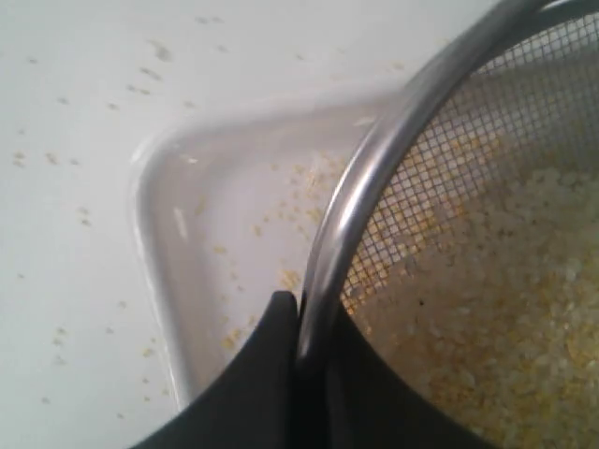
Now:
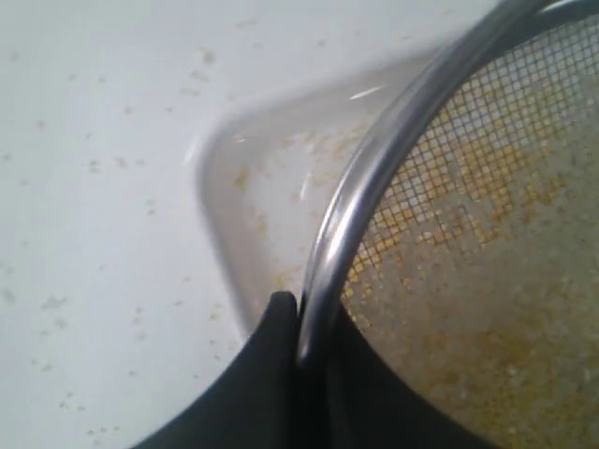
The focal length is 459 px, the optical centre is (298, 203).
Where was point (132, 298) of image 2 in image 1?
[57, 320]
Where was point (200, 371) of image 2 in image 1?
[127, 410]
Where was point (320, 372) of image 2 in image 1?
on the gripper
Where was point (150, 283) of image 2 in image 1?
[80, 306]
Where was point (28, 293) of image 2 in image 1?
out of view
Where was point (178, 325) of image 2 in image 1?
[107, 357]
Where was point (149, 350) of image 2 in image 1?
[70, 379]
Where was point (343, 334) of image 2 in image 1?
on the gripper
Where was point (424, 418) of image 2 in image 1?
on the gripper
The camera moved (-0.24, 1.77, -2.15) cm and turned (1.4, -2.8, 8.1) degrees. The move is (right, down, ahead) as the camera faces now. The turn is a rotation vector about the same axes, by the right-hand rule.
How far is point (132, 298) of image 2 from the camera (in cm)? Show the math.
In image 1: (57, 320)
Lens distortion: small
Corrected for the turn = (57, 320) rotated by (-1.4, 2.8, -8.1) degrees = (102, 360)
Shift in y = 360 - 298 = 62 px
Pixels from centre = 360 - 203 = 157 px
Depth = (focal length * move down - pixels from centre * move ahead) / shift = (459 * 1.77 - 157 * (-2.15)) / 62 = (812.43 - (-337.55)) / 62 = 1149.98 / 62 = 18.5 cm
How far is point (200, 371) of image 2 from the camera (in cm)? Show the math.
In image 1: (127, 410)
Lens distortion: small
Corrected for the turn = (127, 410) rotated by (-1.4, 2.8, -8.1) degrees = (181, 441)
Shift in y = 441 - 371 = 70 px
Pixels from centre = 441 - 203 = 238 px
Depth = (focal length * move down - pixels from centre * move ahead) / shift = (459 * 1.77 - 238 * (-2.15)) / 70 = (812.43 - (-511.7)) / 70 = 1324.13 / 70 = 18.9 cm
